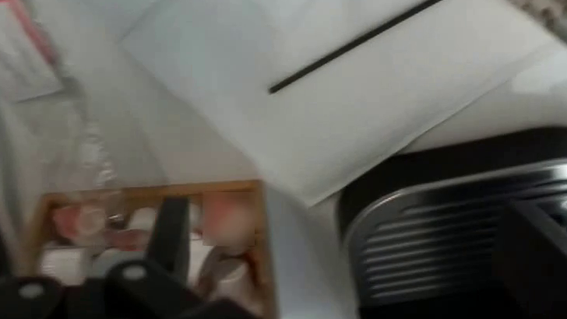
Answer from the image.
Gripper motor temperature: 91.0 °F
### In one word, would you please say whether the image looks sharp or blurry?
Blurry

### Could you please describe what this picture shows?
A thin black stick lies on a white sheet on a pale surface, with a wooden-edged box of assorted small items and a black, ridged tray-like object nearby.

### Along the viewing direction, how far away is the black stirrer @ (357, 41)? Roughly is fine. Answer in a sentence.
The range from the camera to the black stirrer @ (357, 41) is 353 mm.

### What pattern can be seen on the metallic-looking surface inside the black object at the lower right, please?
Parallel ridges

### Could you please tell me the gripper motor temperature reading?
91.0 °F

